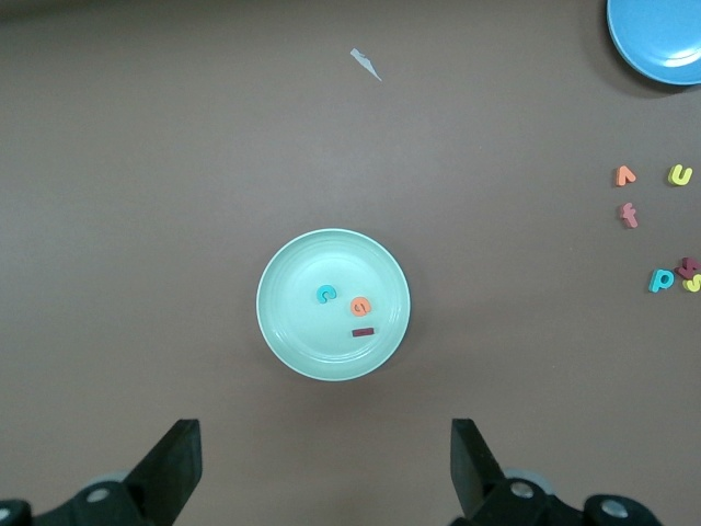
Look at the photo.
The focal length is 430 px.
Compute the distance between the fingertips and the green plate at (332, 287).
39.8 cm
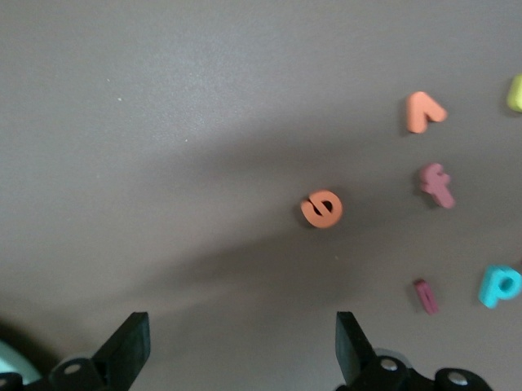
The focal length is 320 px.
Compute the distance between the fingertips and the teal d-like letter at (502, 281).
20.6 cm
